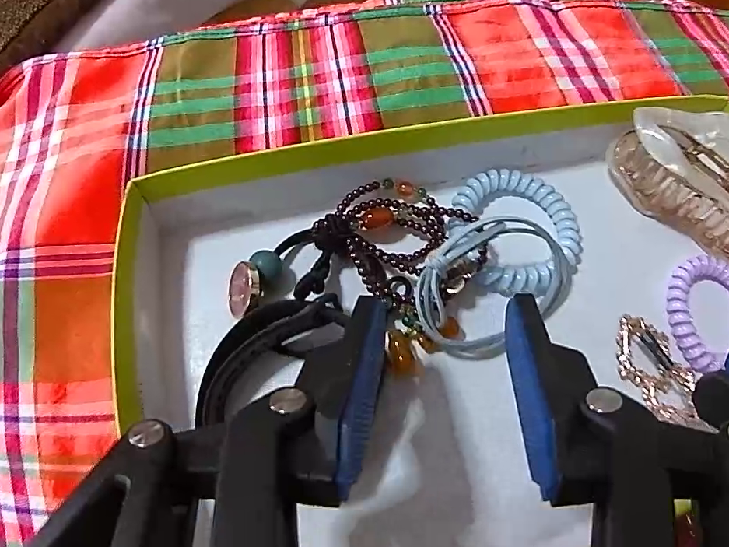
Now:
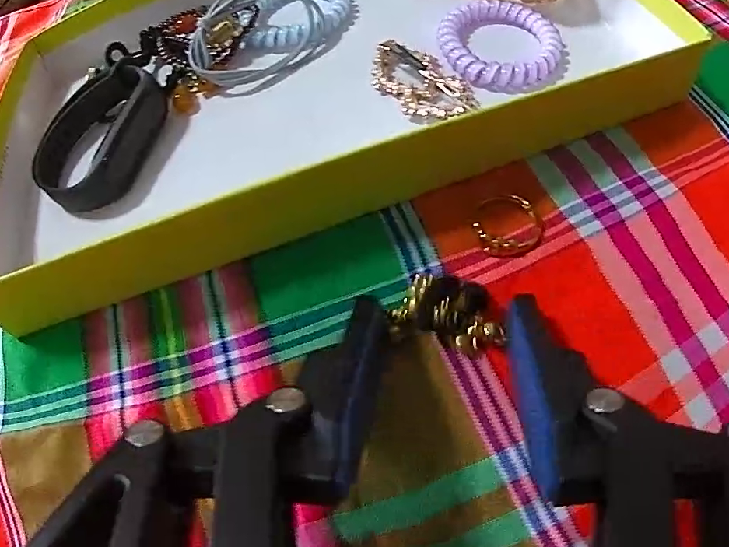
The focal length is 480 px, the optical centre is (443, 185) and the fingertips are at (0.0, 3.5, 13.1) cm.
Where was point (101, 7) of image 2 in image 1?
[241, 155]
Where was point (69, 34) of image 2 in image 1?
[190, 184]
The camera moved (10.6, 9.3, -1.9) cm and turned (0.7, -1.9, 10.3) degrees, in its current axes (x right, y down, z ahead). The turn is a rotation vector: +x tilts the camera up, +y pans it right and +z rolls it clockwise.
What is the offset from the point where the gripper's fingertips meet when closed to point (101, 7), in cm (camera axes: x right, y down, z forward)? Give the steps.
In image 1: (241, 155)
Lens distortion: too large to triangulate
Depth by eye ≈ 18.0 cm
Right of the camera ≈ -16.8 cm
Down from the camera ≈ -8.8 cm
Offset = (right, down, depth) - fingertips = (-16.8, -8.8, 18.0) - (0.0, 3.5, 13.1) = (-16.8, -12.3, 4.9) cm
Would the fingertips close on that exact spot? no
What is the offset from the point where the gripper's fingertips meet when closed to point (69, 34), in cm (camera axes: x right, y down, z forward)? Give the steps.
In image 1: (190, 184)
Lens distortion: too large to triangulate
Depth by eye ≈ 17.7 cm
Right of the camera ≈ -18.7 cm
Down from the camera ≈ -7.6 cm
Offset = (right, down, depth) - fingertips = (-18.7, -7.6, 17.7) - (0.0, 3.5, 13.1) = (-18.7, -11.1, 4.6) cm
Would the fingertips close on that exact spot? no
